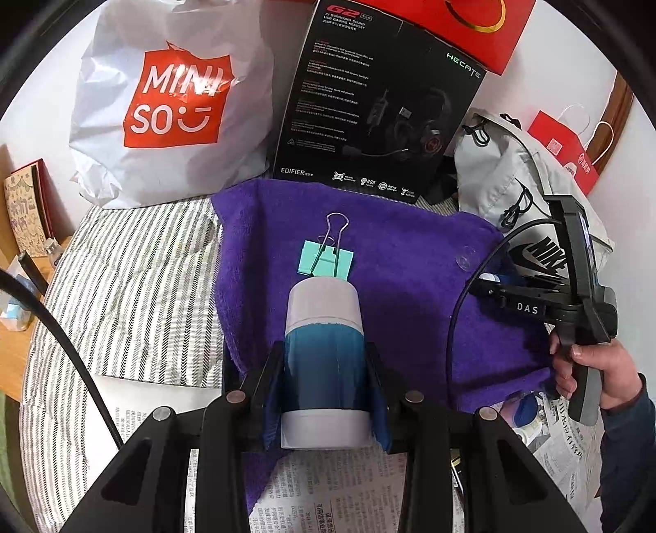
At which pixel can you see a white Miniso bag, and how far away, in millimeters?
(172,107), 125 millimeters

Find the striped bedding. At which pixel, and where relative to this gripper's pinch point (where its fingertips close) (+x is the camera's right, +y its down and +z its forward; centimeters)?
[123, 287], offset (-16.2, -3.2, 2.7)

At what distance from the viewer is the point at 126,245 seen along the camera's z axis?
17.7 centimetres

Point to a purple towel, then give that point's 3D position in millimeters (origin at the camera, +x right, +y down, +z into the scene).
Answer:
(410, 295), at (80, 10, 222)

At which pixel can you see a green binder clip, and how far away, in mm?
(328, 256), 201 mm

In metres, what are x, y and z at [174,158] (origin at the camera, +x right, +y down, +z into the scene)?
(-0.127, -0.107, 0.167)

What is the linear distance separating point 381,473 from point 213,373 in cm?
13.0

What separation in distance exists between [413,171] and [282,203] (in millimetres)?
188

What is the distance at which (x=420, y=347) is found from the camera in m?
0.190

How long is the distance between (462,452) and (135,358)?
7.40 inches

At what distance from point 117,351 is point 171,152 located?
0.528ft

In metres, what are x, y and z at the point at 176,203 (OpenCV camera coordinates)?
(-0.155, -0.085, 0.223)

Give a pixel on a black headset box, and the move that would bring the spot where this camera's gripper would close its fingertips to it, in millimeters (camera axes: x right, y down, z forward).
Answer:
(377, 107), offset (59, -227, 89)

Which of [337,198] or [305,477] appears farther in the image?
[337,198]

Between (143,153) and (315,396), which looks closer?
(315,396)

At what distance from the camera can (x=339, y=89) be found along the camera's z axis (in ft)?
0.658

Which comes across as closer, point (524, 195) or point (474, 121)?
point (524, 195)

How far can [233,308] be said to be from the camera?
137mm

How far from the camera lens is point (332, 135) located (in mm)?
246

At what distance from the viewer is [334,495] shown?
0.374 feet

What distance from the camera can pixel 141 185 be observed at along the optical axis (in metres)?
0.180

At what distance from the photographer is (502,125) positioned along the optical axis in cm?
22.5
